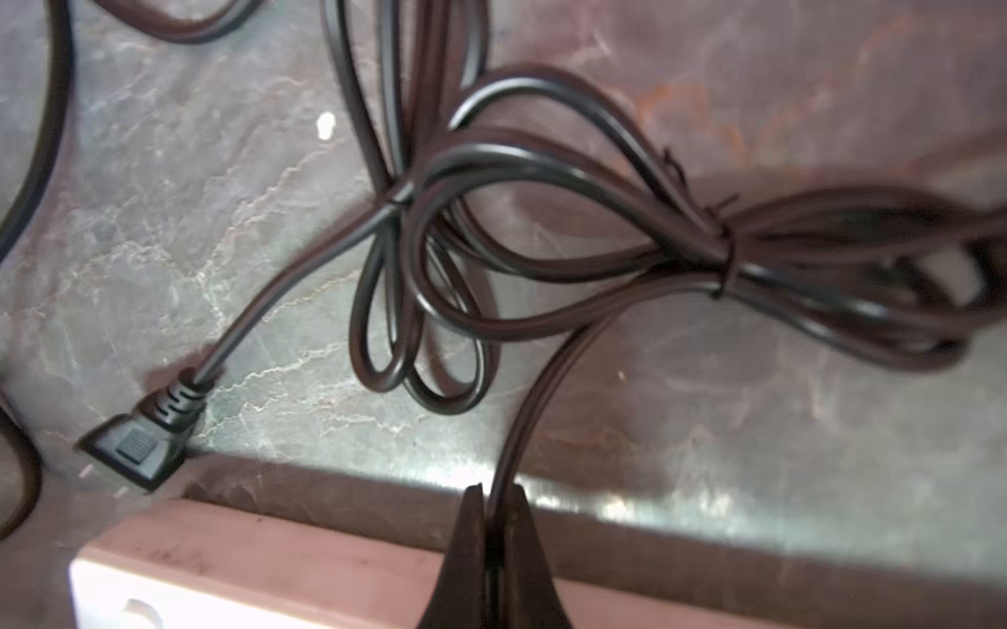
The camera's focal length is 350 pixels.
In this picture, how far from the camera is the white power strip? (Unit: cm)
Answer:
10.5 centimetres
